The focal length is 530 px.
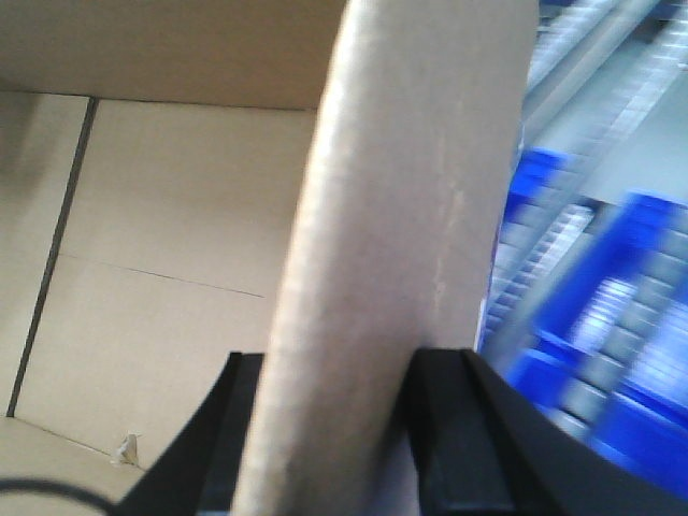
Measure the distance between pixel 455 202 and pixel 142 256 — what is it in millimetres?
307

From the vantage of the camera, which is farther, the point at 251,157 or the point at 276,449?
the point at 251,157

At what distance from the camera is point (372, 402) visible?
0.291 feet

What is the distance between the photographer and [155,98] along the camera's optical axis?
385 mm

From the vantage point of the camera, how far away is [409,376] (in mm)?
105

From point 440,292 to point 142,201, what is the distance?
31.2 centimetres

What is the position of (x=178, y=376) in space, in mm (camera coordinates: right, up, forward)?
(-113, -93, 366)

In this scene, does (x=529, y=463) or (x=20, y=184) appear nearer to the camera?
(x=529, y=463)

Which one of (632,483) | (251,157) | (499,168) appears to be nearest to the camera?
(632,483)

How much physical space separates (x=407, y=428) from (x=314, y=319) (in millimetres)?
46

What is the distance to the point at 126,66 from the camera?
1.136 feet

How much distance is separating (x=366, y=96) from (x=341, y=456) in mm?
54

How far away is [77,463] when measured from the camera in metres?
0.366

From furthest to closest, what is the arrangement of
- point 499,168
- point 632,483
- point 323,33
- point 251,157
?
1. point 251,157
2. point 323,33
3. point 499,168
4. point 632,483

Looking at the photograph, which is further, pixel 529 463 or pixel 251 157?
pixel 251 157

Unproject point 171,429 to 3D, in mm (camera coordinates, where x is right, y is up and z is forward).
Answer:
(-115, -126, 357)

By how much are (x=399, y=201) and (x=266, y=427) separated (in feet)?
0.144

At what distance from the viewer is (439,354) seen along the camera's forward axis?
0.339 feet

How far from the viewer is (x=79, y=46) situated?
0.343 meters

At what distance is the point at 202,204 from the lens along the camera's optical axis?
36.4 cm

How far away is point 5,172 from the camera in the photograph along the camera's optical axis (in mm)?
456

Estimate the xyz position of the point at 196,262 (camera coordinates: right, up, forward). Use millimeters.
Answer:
(-104, -15, 372)

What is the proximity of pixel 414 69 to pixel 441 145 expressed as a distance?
0.025 metres
